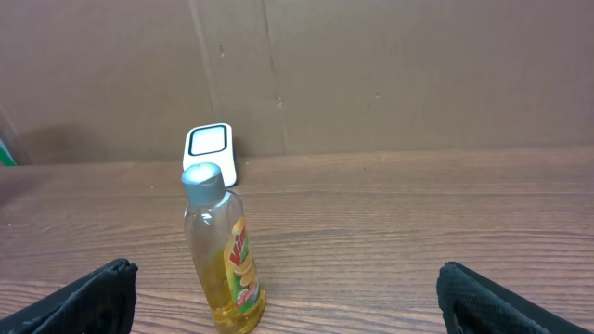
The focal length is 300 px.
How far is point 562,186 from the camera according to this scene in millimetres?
430

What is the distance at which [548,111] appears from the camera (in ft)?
1.709

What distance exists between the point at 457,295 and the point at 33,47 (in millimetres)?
928

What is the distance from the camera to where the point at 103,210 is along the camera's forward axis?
53.6cm

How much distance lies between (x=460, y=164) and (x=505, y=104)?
136mm

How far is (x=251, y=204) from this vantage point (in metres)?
0.493

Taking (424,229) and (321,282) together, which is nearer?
(321,282)

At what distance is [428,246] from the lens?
35.6cm

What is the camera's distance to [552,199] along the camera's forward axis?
1.326 ft

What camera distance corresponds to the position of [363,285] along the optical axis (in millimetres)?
317

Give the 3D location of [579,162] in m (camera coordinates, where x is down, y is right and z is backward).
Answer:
(-0.005, 0.461, -0.482)

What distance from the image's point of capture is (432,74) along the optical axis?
0.533m

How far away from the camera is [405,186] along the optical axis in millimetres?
482

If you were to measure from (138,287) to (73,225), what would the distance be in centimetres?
23.8

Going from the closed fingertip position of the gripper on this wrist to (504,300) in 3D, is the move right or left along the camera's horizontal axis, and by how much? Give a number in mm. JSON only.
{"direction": "right", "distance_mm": 48}

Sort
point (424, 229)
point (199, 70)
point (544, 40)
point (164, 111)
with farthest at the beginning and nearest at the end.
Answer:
1. point (164, 111)
2. point (199, 70)
3. point (544, 40)
4. point (424, 229)

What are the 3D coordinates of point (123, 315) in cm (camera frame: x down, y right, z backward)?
(4.5, -5.1, -8.8)

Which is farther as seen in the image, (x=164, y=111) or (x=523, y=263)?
(x=164, y=111)

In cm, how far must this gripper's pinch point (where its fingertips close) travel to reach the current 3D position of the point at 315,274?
26.2

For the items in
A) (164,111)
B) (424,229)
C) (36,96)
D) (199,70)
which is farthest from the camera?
(36,96)

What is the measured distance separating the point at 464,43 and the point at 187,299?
0.563 m

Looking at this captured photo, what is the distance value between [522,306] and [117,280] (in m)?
0.102

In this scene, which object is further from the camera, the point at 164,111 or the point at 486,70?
the point at 164,111

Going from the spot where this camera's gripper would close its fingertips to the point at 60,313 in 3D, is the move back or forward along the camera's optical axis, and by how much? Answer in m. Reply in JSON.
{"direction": "back", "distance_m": 0.030}

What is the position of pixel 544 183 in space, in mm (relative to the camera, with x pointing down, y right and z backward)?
(26, 371, -442)

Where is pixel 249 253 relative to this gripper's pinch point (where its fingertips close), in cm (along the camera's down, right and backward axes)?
(4.4, -4.0, -17.6)

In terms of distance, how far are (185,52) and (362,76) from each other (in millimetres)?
358
